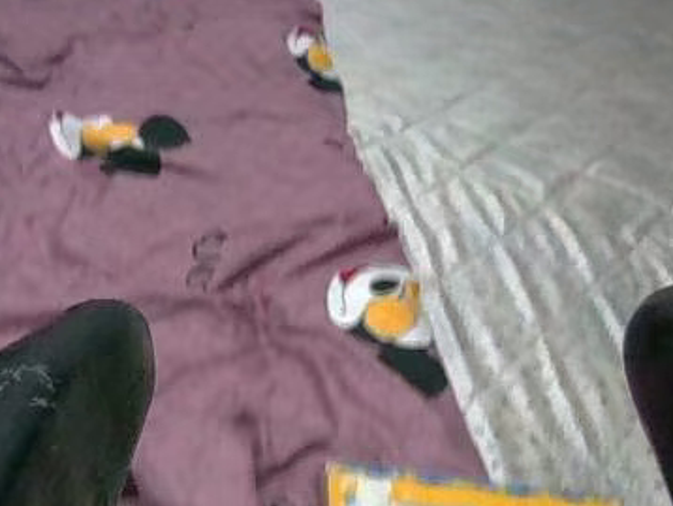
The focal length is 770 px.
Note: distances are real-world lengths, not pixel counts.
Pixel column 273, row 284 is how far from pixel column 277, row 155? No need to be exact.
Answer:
Looks like 19 cm.
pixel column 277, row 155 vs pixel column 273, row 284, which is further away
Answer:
It would be pixel column 277, row 155.
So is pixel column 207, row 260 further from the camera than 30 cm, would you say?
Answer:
yes
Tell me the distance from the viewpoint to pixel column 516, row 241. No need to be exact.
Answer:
About 69 cm.
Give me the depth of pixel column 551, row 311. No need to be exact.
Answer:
Around 62 cm.
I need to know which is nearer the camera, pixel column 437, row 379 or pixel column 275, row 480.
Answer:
I'd say pixel column 275, row 480.
